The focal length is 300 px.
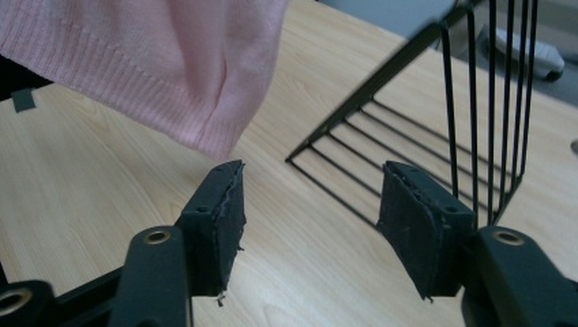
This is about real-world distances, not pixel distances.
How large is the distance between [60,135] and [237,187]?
349 mm

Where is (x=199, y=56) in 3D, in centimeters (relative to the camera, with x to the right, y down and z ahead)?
(-6.8, -8.2, 22.6)

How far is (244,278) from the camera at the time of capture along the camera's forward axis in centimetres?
23.5

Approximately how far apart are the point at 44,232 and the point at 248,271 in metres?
0.184

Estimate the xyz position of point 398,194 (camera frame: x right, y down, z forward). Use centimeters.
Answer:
(3.3, 0.9, 8.8)

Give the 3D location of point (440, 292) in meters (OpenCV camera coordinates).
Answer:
(0.037, 0.032, 0.072)

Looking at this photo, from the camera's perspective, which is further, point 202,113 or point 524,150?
point 524,150

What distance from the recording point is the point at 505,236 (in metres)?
0.064

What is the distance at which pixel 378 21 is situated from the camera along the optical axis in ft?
4.911

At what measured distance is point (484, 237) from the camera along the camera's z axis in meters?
0.063

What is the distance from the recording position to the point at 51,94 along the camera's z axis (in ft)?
1.262

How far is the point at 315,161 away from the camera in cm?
31.9

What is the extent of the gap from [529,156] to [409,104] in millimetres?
144

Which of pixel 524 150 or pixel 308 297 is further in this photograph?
pixel 524 150

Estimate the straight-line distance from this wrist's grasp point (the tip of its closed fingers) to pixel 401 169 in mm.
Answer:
34

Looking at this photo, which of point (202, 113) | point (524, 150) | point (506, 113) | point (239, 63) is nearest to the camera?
point (239, 63)

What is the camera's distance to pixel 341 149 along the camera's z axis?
13.06 inches

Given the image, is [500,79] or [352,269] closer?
[352,269]

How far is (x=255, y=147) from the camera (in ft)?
1.081

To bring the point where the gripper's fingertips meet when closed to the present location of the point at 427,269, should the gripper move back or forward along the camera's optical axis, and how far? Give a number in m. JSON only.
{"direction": "back", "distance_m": 0.039}

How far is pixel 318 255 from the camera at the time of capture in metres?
0.250

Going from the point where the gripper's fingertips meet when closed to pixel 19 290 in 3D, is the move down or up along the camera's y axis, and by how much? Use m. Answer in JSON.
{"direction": "down", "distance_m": 0.017}

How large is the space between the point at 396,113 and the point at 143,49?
28.9 cm

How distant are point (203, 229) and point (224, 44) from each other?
0.188 metres

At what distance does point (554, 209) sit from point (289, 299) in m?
0.272

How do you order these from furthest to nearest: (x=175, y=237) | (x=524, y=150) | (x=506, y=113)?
(x=524, y=150) → (x=506, y=113) → (x=175, y=237)

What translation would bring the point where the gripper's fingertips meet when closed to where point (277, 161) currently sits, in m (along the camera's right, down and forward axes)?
(-0.021, -0.008, 0.205)
